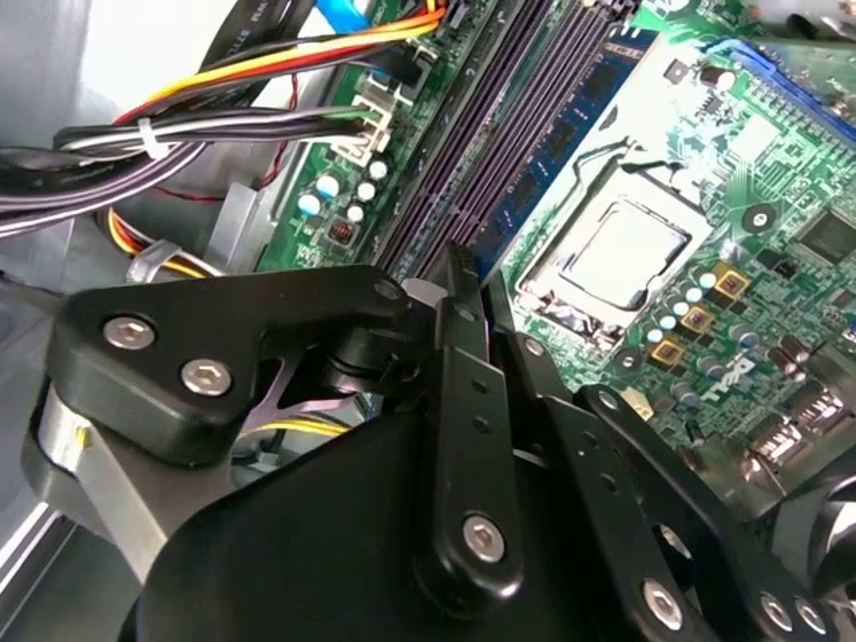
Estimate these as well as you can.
From the lens, the CPU socket is about 19.5 cm away.
Measured across, the CPU socket comes to 6.5 cm.
